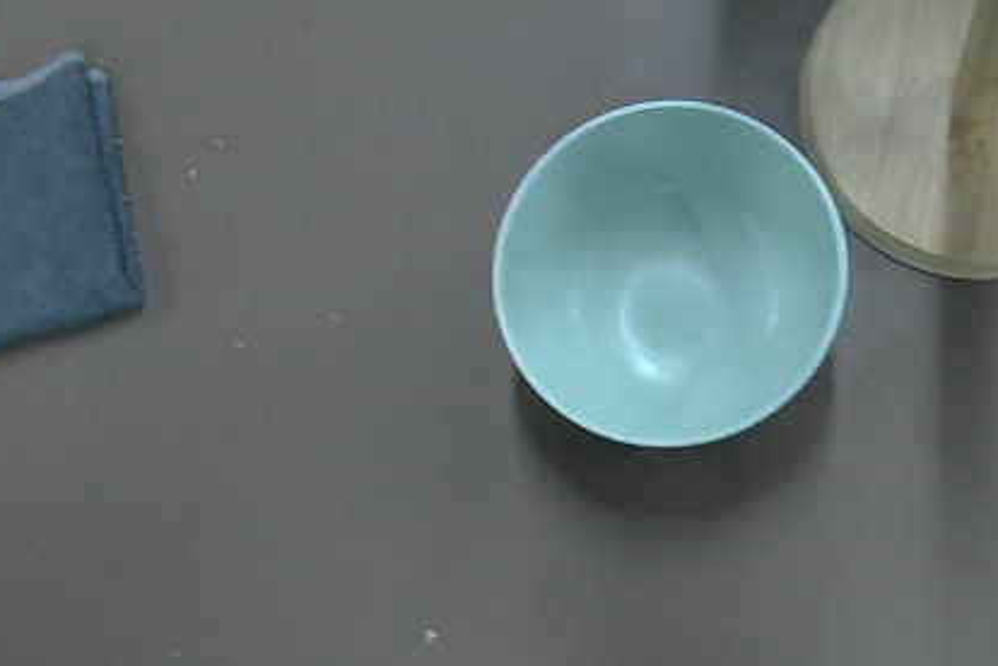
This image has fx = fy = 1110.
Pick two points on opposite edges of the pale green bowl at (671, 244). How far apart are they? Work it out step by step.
Actual size ≈ 13.4 cm
Edge pixels: (495, 273), (847, 273)
Apparent size = 847 - 495 = 352 px
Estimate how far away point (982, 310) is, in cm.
46.1
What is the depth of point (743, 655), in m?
0.454
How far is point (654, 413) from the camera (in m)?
0.451
